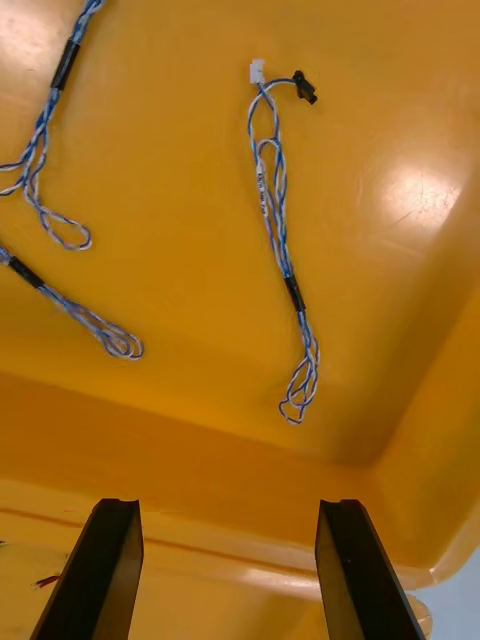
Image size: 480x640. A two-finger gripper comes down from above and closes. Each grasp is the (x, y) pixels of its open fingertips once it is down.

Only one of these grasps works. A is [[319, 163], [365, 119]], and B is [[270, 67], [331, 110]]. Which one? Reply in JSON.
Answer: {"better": "B", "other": "misses"}

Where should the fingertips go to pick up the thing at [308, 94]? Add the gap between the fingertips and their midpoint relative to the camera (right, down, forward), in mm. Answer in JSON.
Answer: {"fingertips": [[278, 112], [326, 65]], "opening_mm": 28, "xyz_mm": [31, -102, 173]}

